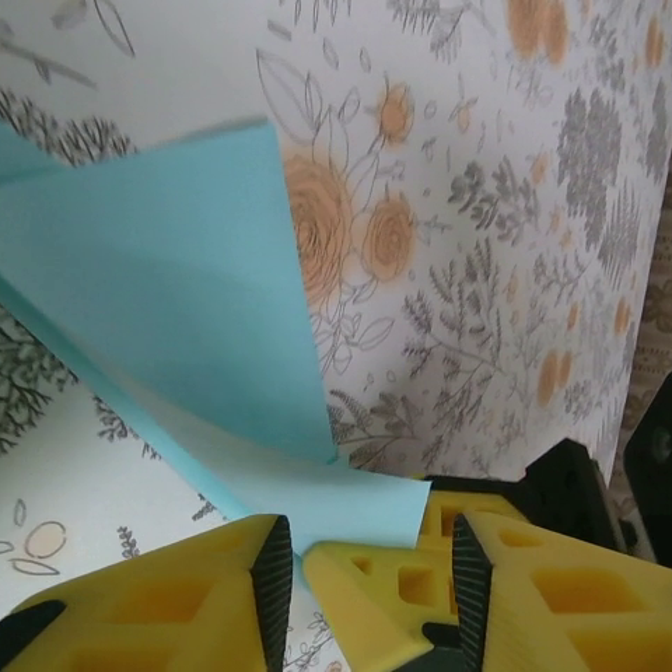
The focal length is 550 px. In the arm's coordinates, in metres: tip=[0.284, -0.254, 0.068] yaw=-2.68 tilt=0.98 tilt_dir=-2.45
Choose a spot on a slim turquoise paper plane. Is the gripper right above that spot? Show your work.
Slim turquoise paper plane: at (147, 265)
Spot straight below the gripper: (178, 458)
Gap right in the picture ≈ -0.002 m
Gap up in the picture ≈ 0.045 m
Picture right, in the arm's axes = (cos(yaw), sin(yaw)) = (cos(-2.68), sin(-2.68)) = (-0.895, -0.445)
Picture up, in the arm's axes = (-sin(yaw), cos(yaw)) = (0.445, -0.895)
Move = gap right × picture right + gap up × picture up = -0.002 × (-0.895, -0.445) + 0.045 × (0.445, -0.895) = (0.022, -0.039) m
New position = tip + move = (0.284, -0.254) + (0.022, -0.039) = (0.306, -0.293) m
Distance to move = √(0.022² + (-0.039)²) = 0.045 m
Lined up (within 0.02 m)? 0.045 ≥ 0.02, so no
